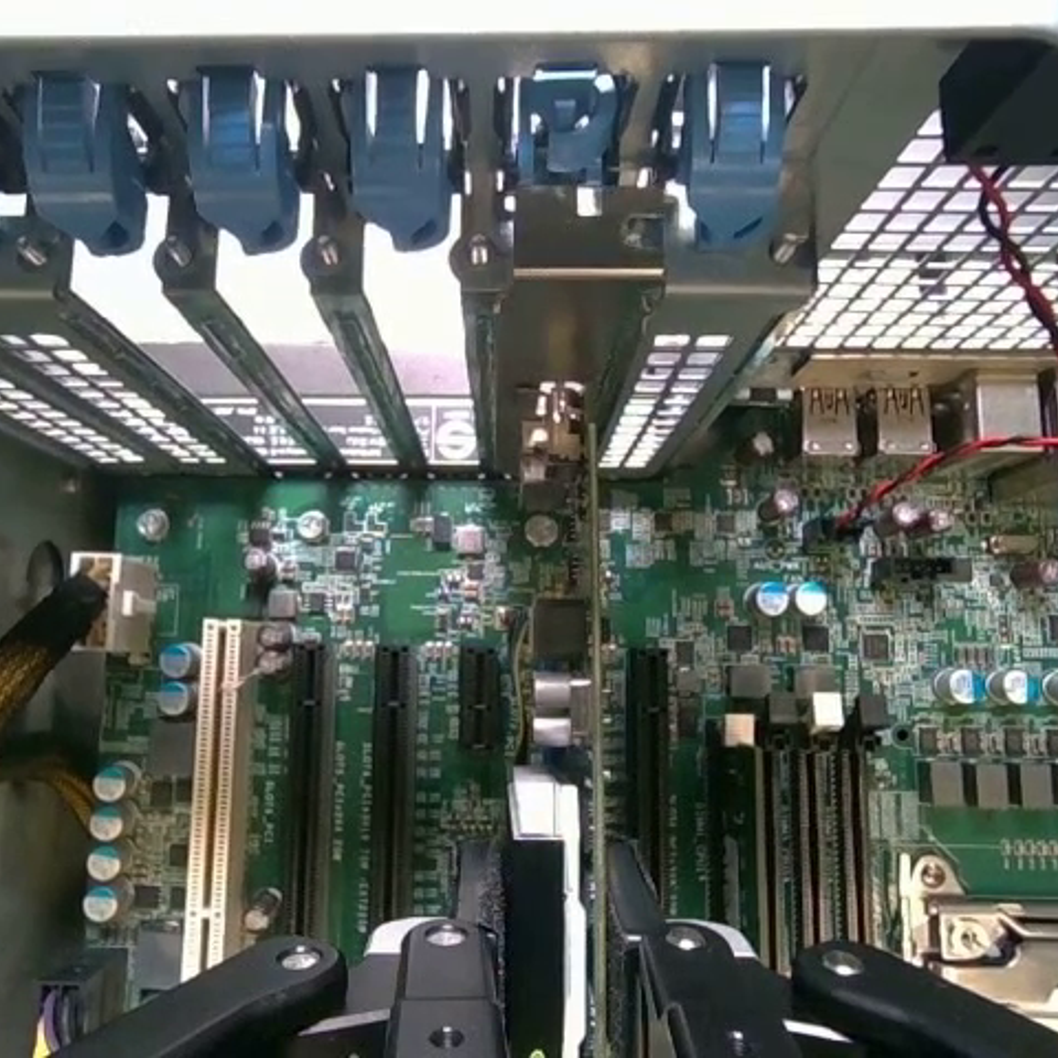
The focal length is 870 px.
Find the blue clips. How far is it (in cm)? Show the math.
Position in the image: (402, 142)
Opposite edges: (393, 66), (402, 249)
Size in pixels = √((402 − 393)² + (249 − 66)²) = 183 px
Actual size ≈ 2.2 cm
Distance from the camera = focal length × actual size / size in pixels = 870 × 2.2 / 183 = 10.5 cm
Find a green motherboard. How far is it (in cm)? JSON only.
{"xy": [415, 552], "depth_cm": 22.2}
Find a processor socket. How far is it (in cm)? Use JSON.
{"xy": [1048, 944], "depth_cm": 19.8}
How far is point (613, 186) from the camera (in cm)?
11.2
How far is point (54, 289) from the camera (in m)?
0.12
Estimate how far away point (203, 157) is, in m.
0.10
